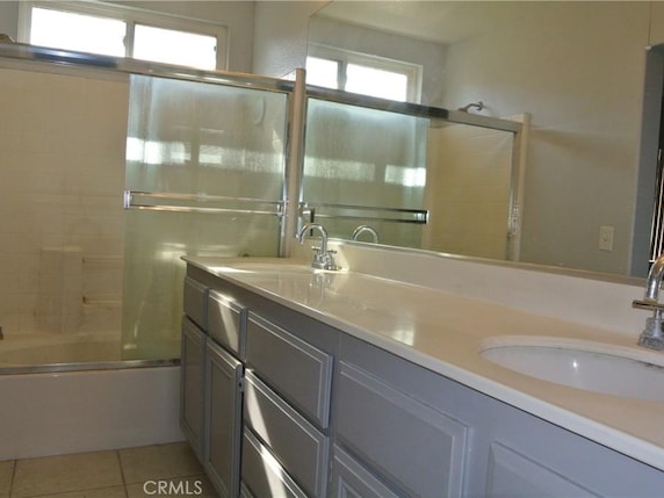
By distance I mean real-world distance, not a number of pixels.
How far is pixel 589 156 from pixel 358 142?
134cm

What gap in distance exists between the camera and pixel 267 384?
153 centimetres

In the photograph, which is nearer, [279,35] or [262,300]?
[262,300]

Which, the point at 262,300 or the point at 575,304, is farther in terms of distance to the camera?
the point at 262,300

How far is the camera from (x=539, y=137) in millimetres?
1539

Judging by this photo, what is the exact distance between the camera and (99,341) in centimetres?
320

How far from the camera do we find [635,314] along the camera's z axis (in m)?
1.15

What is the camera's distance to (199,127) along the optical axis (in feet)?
8.67

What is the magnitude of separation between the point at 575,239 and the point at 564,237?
35 millimetres

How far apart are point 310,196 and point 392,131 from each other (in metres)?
0.57

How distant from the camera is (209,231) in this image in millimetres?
2681

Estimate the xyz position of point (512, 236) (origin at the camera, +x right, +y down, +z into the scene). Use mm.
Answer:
(514, -36, 1584)

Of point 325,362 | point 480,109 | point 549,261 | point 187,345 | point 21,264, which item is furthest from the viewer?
point 21,264

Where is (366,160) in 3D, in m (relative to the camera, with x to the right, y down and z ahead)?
(0.16, -0.40, 2.54)

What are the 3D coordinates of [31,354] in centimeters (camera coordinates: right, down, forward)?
(-159, 56, 297)

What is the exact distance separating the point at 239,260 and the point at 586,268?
1.55m

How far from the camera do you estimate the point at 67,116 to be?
133 inches

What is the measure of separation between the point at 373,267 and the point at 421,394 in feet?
4.08

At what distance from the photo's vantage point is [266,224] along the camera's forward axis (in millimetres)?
2791

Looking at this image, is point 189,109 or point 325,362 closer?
point 325,362

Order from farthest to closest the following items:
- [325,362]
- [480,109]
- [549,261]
1. [480,109]
2. [549,261]
3. [325,362]

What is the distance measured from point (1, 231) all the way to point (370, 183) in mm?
2198

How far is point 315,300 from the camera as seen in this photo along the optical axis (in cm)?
142
